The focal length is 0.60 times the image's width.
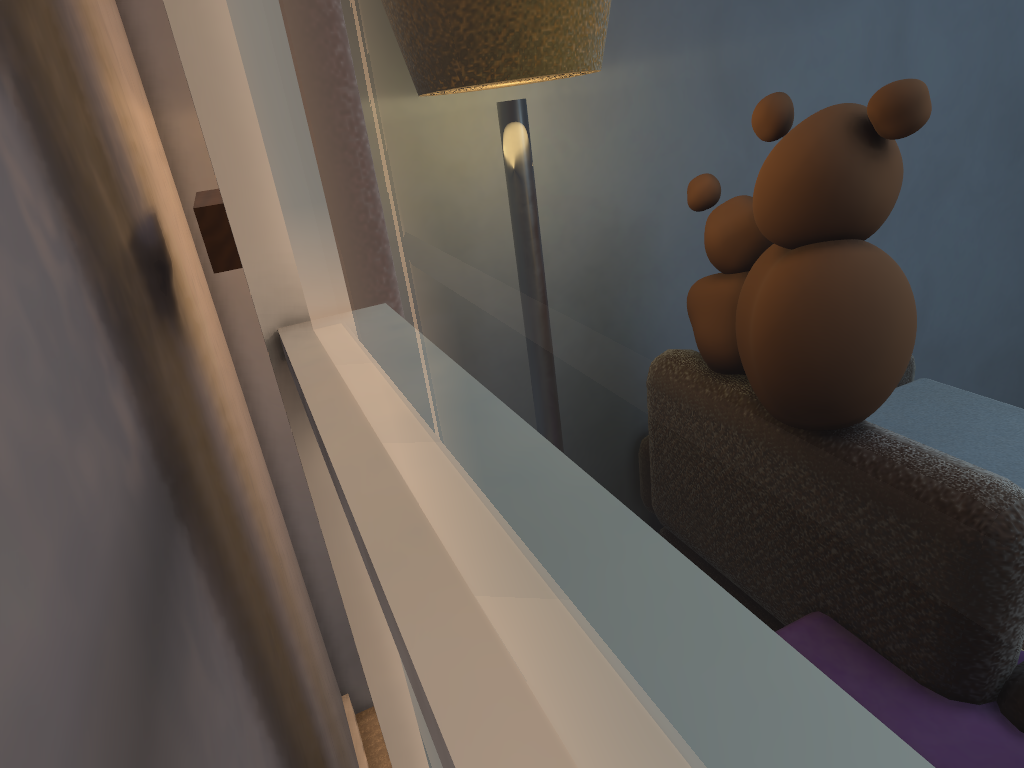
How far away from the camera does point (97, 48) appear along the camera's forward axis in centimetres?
67.4

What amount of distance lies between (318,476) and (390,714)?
0.210 metres

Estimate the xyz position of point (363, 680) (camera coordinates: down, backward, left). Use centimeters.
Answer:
(88.2, -188.4, 44.2)

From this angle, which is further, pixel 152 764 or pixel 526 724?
pixel 152 764

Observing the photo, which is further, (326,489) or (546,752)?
(326,489)

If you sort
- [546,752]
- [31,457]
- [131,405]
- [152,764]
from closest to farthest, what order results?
[546,752] < [31,457] < [152,764] < [131,405]

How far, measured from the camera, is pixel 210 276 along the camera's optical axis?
1370 mm

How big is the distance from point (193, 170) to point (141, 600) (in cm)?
126.4

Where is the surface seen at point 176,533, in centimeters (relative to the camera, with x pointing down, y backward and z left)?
(8.5, -36.0, 19.1)

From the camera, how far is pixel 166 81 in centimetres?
123.0

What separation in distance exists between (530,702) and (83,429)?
22.7cm

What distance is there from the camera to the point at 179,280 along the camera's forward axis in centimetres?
80.2

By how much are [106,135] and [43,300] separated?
39.0cm

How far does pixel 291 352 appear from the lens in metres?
0.309

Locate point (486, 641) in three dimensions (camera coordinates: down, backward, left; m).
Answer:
(0.051, -0.125, 0.005)

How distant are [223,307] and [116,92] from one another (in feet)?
2.347

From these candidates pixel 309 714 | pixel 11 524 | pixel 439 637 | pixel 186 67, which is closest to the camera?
pixel 439 637

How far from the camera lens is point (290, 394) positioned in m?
0.366

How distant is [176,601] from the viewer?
1.034 feet

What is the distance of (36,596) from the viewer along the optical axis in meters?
0.171

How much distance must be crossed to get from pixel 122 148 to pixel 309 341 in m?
0.474

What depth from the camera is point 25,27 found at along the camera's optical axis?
1.192ft
